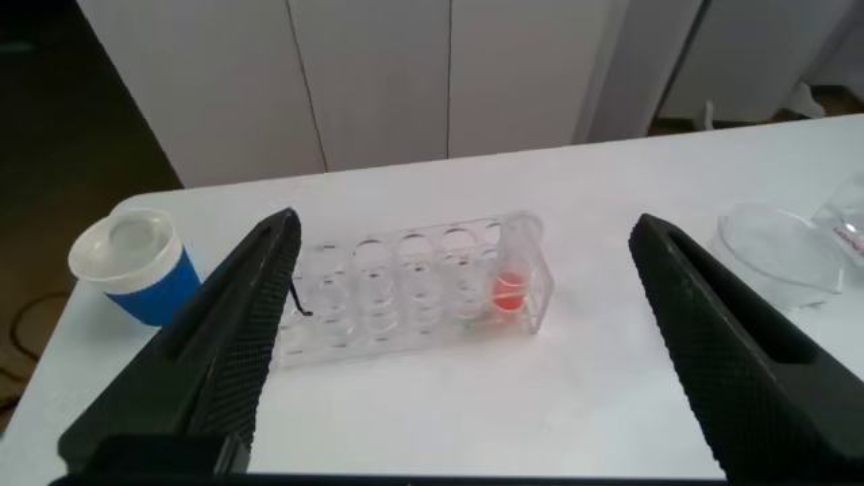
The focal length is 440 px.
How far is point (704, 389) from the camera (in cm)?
8.6
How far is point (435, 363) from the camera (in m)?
0.368
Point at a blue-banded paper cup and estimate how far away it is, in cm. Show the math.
Location: (127, 255)
Endpoints: (112, 300), (169, 216)
Size in the image = √((169 - 112)² + (300 - 216)²) = 102 px
Real size ≈ 7.8 cm
Distance from the camera = focal length × real size / size in the image = 440 × 7.8 / 102 = 33.6 cm
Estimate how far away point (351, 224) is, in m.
0.475
